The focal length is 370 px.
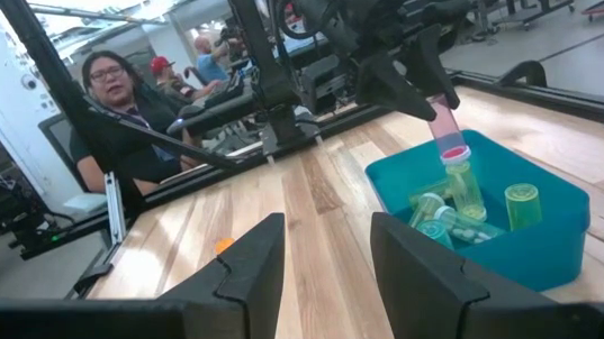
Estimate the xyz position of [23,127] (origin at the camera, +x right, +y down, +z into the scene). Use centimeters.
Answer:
(-271.1, -41.0, 346.1)

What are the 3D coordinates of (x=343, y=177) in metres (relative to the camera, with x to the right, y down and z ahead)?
(0.064, 0.013, 0.567)

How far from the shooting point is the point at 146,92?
1.739 metres

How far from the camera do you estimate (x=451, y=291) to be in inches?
2.49

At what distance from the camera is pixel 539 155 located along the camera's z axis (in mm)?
427

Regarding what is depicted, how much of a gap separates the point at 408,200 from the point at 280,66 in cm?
38.9

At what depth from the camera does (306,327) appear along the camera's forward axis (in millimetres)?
327

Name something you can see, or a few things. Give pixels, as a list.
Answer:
- person [117,106]

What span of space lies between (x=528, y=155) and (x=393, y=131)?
249 mm

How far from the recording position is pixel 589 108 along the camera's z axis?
455 mm

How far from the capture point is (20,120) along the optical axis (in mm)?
3446

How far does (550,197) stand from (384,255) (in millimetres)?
252

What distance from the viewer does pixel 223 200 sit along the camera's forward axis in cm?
66.1

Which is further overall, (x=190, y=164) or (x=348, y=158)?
(x=190, y=164)

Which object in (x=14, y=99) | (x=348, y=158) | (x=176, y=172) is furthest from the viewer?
(x=14, y=99)

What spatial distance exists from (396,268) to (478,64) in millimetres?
3578

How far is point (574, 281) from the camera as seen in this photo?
27.3cm

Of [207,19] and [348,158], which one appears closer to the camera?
[348,158]
